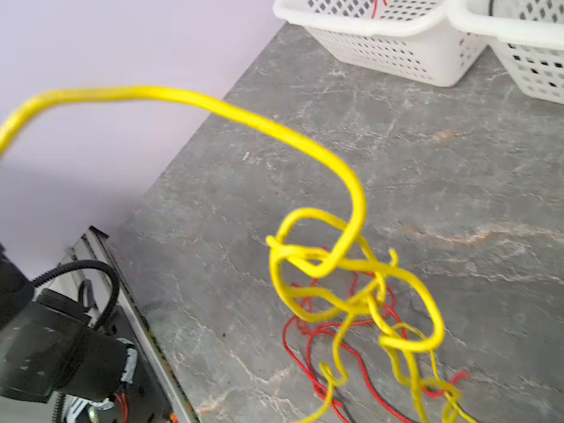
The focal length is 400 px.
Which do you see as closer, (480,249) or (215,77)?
(480,249)

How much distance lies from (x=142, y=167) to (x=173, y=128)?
82mm

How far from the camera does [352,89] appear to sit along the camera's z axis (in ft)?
1.640

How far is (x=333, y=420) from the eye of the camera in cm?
30.0

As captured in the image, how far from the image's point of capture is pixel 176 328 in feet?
1.507

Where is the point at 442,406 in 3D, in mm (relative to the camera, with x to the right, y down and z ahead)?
(110, 124, 261)

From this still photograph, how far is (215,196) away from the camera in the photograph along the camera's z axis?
0.550m

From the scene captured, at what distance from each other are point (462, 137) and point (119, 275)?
48.6 cm

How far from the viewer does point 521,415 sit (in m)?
0.234

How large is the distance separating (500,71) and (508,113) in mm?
55

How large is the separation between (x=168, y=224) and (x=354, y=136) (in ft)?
0.958

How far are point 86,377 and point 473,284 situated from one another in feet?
1.220

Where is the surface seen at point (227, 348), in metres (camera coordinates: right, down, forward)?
(-0.052, 0.128, 0.398)

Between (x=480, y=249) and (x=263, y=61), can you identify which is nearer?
(x=480, y=249)

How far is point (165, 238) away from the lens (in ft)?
1.858

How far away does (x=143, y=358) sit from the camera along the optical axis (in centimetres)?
45.1

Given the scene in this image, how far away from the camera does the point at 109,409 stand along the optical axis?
437 millimetres

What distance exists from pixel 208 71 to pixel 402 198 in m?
0.477

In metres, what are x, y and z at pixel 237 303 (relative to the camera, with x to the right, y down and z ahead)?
(-0.045, 0.091, 0.423)

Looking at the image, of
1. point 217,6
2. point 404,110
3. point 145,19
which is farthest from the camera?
point 217,6

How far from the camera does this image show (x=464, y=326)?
0.279 metres

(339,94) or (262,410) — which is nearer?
(262,410)

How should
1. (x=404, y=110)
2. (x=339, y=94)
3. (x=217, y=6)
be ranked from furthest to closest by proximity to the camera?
(x=217, y=6) > (x=339, y=94) > (x=404, y=110)
